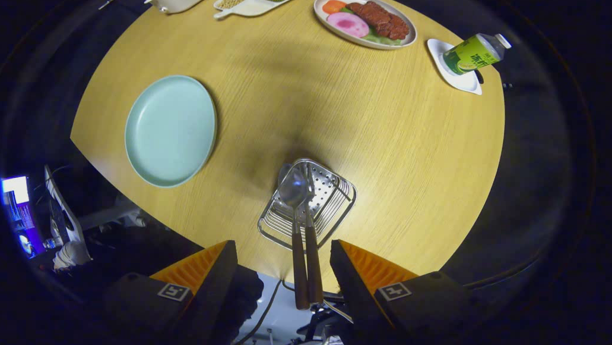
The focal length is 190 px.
Question: Quick one: depth of the surface at 221,193? (Unit: inches) Roughly is fine.
Answer: roughly 11 inches

Question: What's the z-distance of the wooden table located at 377,139 from the camera? (Unit: inches) Roughly is fine.
Answer: roughly 11 inches

Question: For this image, determine the depth of the surface at 332,37. (Unit: inches) Roughly is fine.
Answer: roughly 10 inches

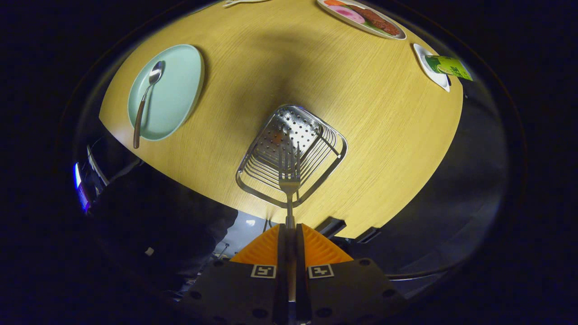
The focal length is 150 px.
Question: Quick one: depth of the tabletop located at 352,113? (Unit: inches) Roughly is fine.
Answer: roughly 8 inches

Question: What's the z-distance of the surface at 303,78 from the camera? (Unit: inches) Roughly is fine.
Answer: roughly 7 inches

Question: For this image, determine the depth of the surface at 193,149. (Unit: inches) Roughly is fine.
Answer: roughly 9 inches

